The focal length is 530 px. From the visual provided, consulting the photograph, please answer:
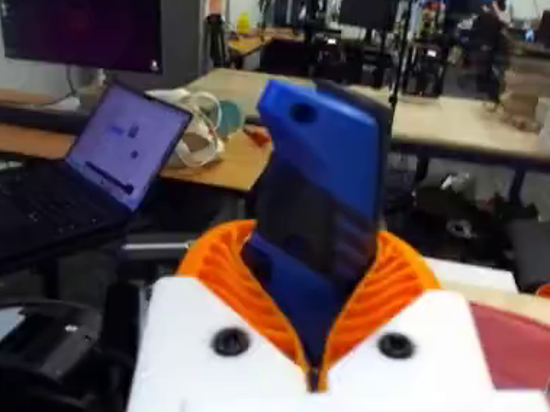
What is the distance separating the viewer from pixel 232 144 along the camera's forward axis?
65.83 inches

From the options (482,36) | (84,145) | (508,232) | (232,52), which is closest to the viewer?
(84,145)

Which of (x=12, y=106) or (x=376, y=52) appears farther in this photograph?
(x=376, y=52)

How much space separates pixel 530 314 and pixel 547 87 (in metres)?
1.58

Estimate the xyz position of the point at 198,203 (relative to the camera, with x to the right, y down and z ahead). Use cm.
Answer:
(-20.3, -0.6, 142.4)

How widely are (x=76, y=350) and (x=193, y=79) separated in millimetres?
2773

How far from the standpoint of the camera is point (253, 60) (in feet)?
12.86

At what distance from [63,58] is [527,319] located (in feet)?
5.76

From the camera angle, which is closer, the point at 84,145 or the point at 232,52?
the point at 84,145

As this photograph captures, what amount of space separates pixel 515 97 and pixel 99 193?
177.9 centimetres

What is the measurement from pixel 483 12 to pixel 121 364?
531.2 cm

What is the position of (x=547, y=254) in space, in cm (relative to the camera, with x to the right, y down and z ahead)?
(78.2, 14.0, 149.1)

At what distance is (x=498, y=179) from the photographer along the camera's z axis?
2852 millimetres

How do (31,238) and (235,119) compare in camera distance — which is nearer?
(31,238)

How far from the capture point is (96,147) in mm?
1057

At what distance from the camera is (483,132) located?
2016mm

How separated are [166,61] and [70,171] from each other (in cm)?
205.7

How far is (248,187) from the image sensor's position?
4.521ft

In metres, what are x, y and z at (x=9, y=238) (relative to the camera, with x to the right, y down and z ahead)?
(-0.406, 0.050, 0.837)

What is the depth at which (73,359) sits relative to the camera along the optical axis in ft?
1.13

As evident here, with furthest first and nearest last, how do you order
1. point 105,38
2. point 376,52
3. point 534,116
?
1. point 376,52
2. point 534,116
3. point 105,38

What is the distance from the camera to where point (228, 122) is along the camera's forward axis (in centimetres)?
166.1

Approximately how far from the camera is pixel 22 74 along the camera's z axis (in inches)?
102.66
